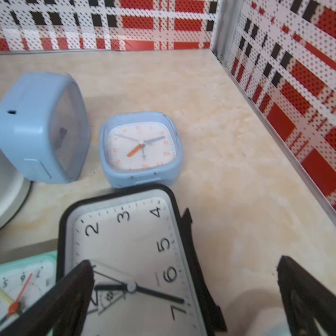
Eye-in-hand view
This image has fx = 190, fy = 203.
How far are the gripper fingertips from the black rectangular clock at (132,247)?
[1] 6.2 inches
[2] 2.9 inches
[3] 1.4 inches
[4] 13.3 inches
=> [2]
